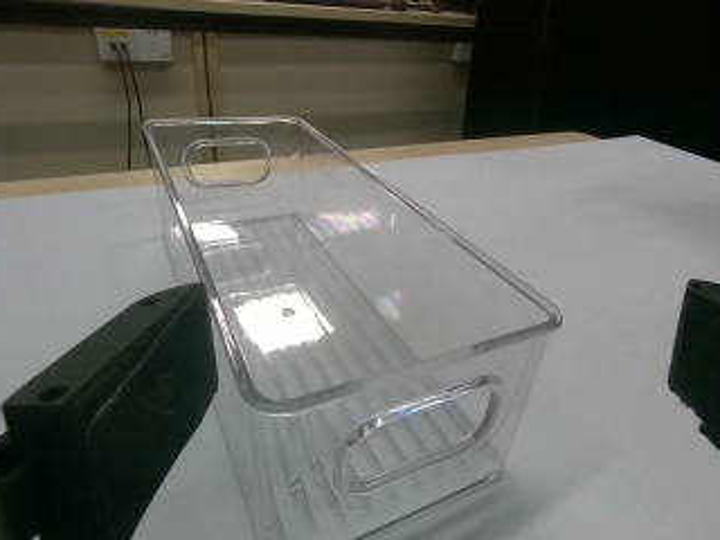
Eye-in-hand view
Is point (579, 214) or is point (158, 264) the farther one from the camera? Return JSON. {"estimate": "point (579, 214)"}
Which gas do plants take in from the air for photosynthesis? Carbon dioxide
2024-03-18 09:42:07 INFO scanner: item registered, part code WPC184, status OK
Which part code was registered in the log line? WPC184
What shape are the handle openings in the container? They are elongated ovals with rounded ends.
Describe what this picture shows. A clear plastic container with cut-out handles sits on a white surface between two dark gripper fingers, with a wall and a power socket in the background.
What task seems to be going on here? A gripper appears to be getting ready to grasp or move a clear container.
